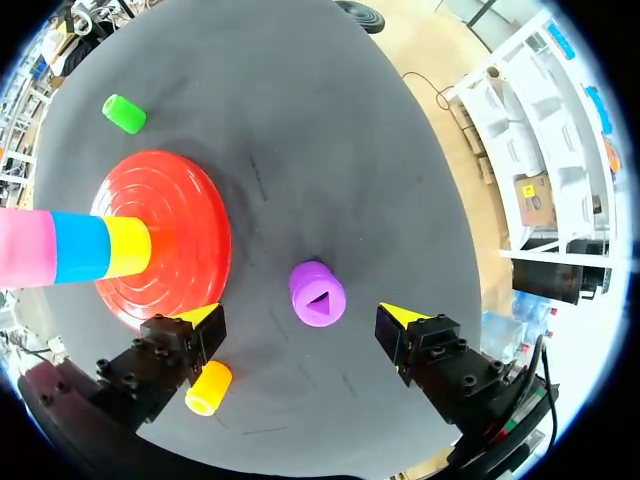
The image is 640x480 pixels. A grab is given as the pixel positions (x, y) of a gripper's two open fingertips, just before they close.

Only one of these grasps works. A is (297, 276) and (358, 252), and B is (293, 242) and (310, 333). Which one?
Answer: B

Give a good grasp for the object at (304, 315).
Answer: [[279, 298], [349, 275]]

